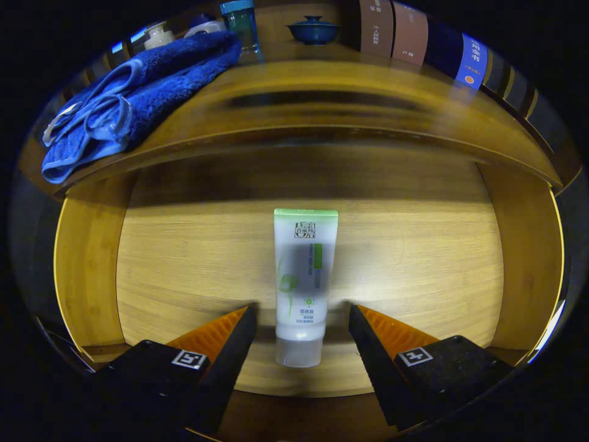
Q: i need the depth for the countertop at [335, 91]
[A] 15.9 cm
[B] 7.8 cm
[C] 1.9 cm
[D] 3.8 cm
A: [B] 7.8 cm
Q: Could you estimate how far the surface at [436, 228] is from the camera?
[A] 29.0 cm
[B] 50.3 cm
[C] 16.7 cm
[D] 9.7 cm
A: [C] 16.7 cm
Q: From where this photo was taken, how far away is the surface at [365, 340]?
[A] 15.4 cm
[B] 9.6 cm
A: [B] 9.6 cm
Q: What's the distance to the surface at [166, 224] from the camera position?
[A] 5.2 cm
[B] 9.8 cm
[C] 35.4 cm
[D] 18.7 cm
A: [D] 18.7 cm
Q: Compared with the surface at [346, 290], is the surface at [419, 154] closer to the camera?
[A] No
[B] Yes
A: [A] No
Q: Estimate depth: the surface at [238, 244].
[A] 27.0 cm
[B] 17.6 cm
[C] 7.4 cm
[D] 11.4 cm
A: [B] 17.6 cm
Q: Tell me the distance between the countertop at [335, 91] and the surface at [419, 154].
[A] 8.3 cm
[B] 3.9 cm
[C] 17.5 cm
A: [C] 17.5 cm
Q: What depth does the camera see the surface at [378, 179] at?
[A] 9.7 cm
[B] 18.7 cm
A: [B] 18.7 cm
